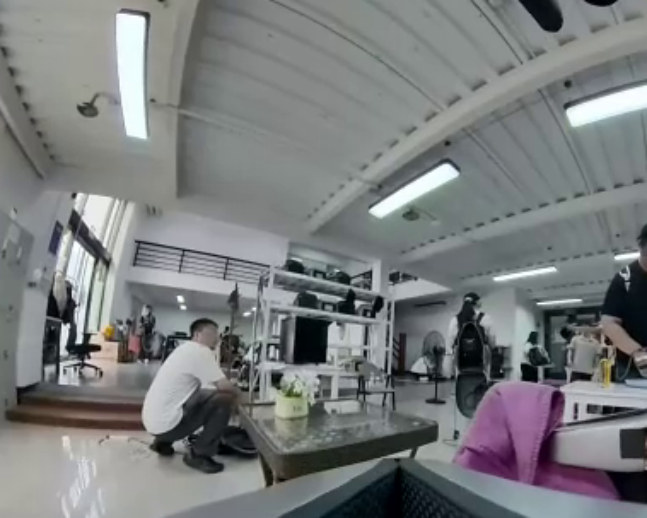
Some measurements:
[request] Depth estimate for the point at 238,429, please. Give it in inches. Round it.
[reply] roughly 83 in
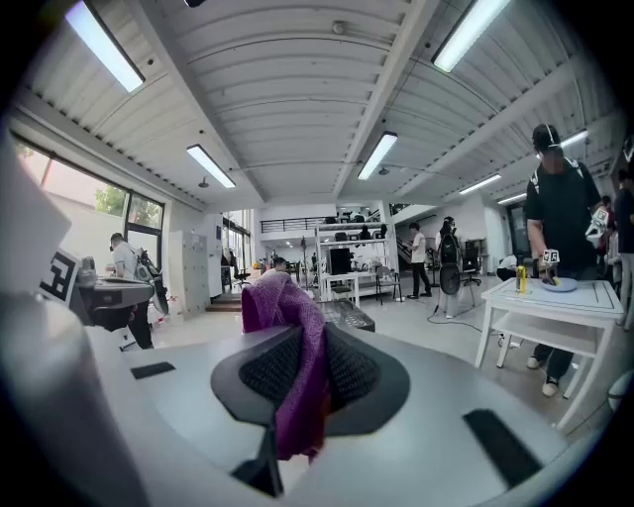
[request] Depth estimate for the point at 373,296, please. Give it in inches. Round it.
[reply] roughly 147 in
